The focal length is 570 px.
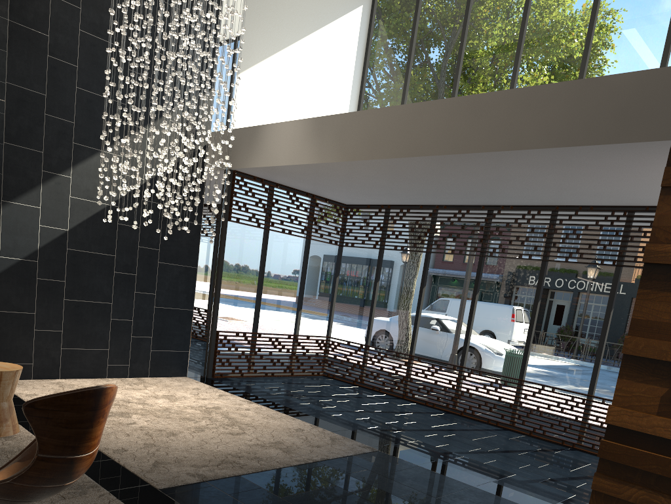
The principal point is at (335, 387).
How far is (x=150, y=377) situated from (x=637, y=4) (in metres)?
7.08

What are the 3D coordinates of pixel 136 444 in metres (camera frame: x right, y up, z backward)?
(-1.61, -0.46, -4.57)

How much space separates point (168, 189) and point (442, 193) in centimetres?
339

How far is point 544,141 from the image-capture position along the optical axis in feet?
15.0

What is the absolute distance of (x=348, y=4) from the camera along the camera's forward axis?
8301 mm

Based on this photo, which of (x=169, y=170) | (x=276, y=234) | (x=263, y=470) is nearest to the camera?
(x=263, y=470)

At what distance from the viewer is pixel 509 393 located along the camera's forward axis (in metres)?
7.31

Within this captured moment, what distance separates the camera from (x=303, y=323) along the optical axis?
9.04 metres

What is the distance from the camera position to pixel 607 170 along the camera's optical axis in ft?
16.2

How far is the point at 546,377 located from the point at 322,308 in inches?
151

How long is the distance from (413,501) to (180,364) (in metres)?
4.47

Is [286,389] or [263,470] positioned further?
[286,389]

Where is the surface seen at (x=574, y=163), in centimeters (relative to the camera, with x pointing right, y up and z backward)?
(205, 193, -486)

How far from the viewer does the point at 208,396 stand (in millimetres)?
6718

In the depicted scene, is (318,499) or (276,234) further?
(276,234)

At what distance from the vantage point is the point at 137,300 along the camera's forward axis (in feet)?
22.9

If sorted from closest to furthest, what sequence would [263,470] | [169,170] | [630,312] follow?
[263,470], [169,170], [630,312]

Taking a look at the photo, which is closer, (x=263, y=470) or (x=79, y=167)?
(x=263, y=470)

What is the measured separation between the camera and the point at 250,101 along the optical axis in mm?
7489

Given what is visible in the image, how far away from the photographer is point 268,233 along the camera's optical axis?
810 cm

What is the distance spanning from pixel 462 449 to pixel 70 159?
17.1ft

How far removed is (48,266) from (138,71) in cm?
242

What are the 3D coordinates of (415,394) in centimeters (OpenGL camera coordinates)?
(117, -10, -821)
